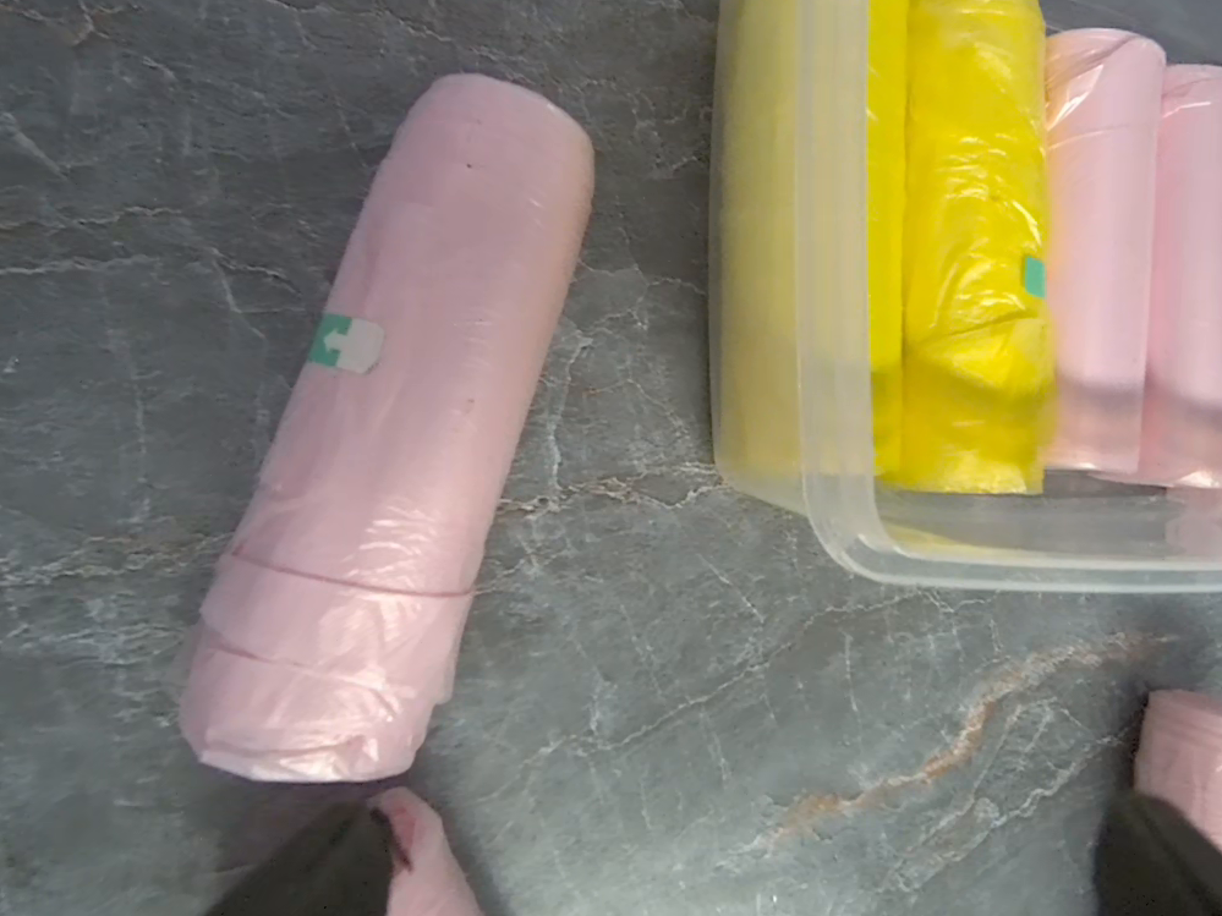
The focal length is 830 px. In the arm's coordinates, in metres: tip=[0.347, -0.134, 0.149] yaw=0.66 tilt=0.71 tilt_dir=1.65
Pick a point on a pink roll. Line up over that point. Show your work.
Pink roll: pixel (340, 598)
Where the gripper would land: (509, 635)
Error right in the image ≈ -0.041 m
Error up in the image ≈ 0.017 m
Image right, in the arm's axes = (cos(yaw), sin(yaw)) = (cos(0.66), sin(0.66)) = (0.790, 0.613)
Image up, in the arm's axes = (-sin(yaw), cos(yaw)) = (-0.613, 0.790)
Move = error right × image right + error up × image up = -0.041 × (0.790, 0.613) + 0.017 × (-0.613, 0.790) = (-0.043, -0.012) m
New position = tip + move = (0.347, -0.134) + (-0.043, -0.012) = (0.304, -0.146) m
Length of the move = √((-0.043)² + (-0.012)²) = 0.045 m
Lined up already (within 0.02 m)? 0.045 ≥ 0.02, so no
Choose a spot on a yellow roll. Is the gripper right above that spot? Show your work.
Yellow roll: pixel (976, 379)
Where the gripper would land: (509, 635)
Error right in the image ≈ 0.111 m
Error up in the image ≈ 0.062 m
Image right, in the arm's axes = (cos(yaw), sin(yaw)) = (cos(0.66), sin(0.66)) = (0.790, 0.613)
Image up, in the arm's axes = (-sin(yaw), cos(yaw)) = (-0.613, 0.790)
Move = error right × image right + error up × image up = 0.111 × (0.790, 0.613) + 0.062 × (-0.613, 0.790) = (0.050, 0.117) m
New position = tip + move = (0.347, -0.134) + (0.050, 0.117) = (0.397, -0.017) m
Length of the move = √(0.050² + 0.117²) = 0.127 m
Lined up (within 0.02 m)? 0.127 ≥ 0.02, so no
